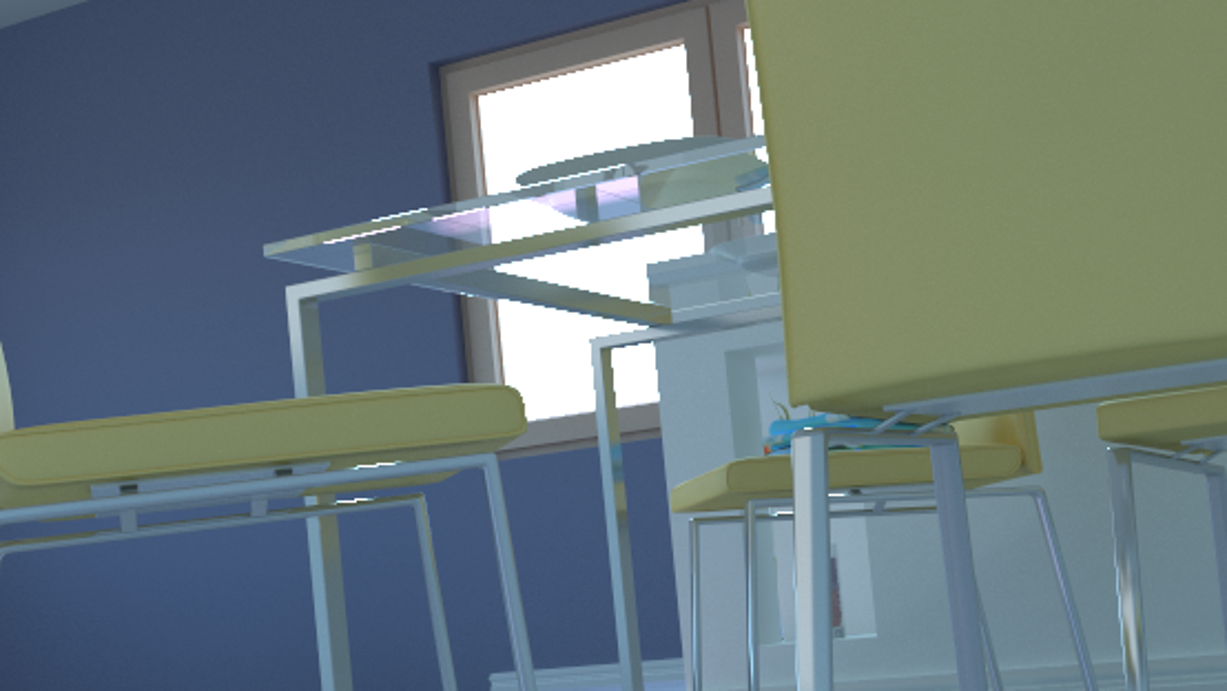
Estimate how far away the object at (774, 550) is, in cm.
353.8
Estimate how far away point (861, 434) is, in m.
2.628
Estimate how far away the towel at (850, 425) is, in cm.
264.1
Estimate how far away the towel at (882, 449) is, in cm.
264.4
